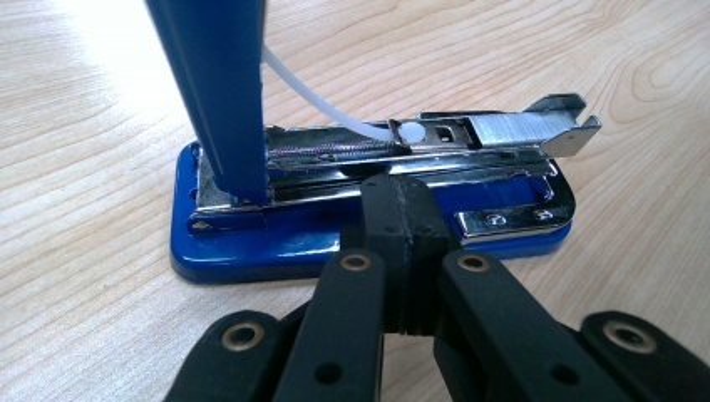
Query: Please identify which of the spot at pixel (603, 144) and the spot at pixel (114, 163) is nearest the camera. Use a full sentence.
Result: Between the spot at pixel (114, 163) and the spot at pixel (603, 144), the nearer to the camera turns out to be the spot at pixel (114, 163).
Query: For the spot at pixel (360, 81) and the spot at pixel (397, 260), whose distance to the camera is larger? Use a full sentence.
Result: In terms of distance to the camera, between the spot at pixel (360, 81) and the spot at pixel (397, 260) the larger belongs to the spot at pixel (360, 81).
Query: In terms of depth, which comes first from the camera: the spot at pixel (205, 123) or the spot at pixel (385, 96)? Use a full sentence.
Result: From the camera's viewpoint, the closer of the spot at pixel (205, 123) and the spot at pixel (385, 96) is the spot at pixel (205, 123).
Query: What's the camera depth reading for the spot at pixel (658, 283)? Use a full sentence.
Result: Relative to the camera, the spot at pixel (658, 283) sits at a depth of 5.1 inches.
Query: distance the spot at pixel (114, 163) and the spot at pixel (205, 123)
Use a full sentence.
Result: The spot at pixel (114, 163) and the spot at pixel (205, 123) are 2.8 inches apart.
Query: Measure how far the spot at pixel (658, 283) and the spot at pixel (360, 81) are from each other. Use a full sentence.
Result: The spot at pixel (658, 283) and the spot at pixel (360, 81) are 5.6 inches apart.
